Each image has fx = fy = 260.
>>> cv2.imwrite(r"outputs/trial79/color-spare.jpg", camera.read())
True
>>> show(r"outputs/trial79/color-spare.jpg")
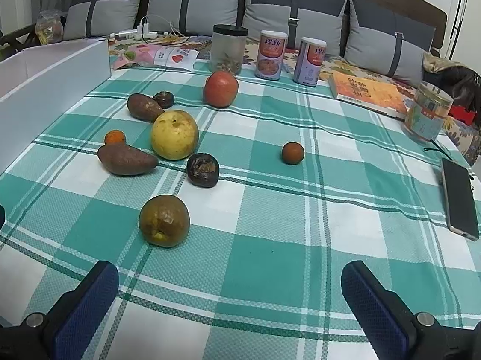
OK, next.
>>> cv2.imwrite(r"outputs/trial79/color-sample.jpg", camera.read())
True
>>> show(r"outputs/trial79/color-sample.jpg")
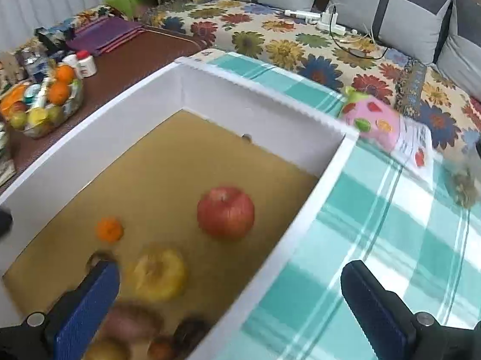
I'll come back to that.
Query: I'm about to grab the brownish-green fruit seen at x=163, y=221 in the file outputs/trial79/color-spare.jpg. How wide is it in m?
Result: The brownish-green fruit seen at x=163, y=221 in the file outputs/trial79/color-spare.jpg: about 0.048 meters.
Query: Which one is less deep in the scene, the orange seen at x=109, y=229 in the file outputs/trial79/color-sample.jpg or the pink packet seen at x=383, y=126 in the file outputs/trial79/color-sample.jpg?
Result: The orange is closest.
